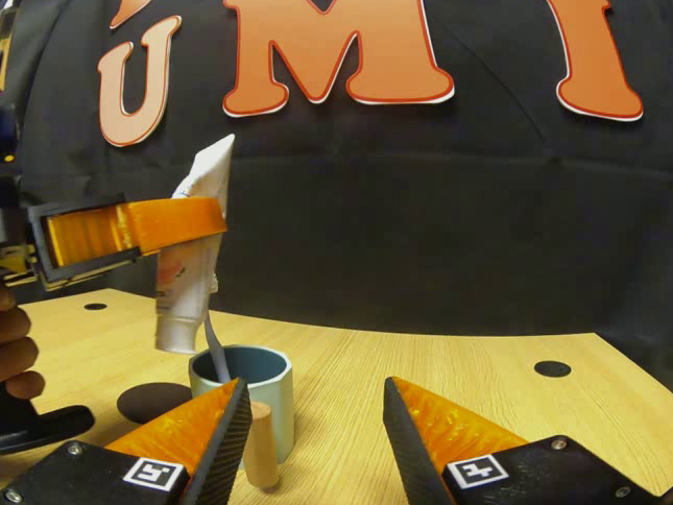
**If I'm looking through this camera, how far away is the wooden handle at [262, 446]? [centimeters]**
I'd say 16.5 cm.

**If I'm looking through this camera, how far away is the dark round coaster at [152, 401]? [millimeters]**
Approximately 283 mm.

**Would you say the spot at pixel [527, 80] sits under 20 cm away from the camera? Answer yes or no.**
No.

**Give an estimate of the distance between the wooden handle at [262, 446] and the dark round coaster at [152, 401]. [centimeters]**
~19.6 cm

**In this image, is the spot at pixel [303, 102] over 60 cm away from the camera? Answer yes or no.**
No.

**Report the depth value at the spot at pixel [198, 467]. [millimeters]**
It's about 73 mm away.

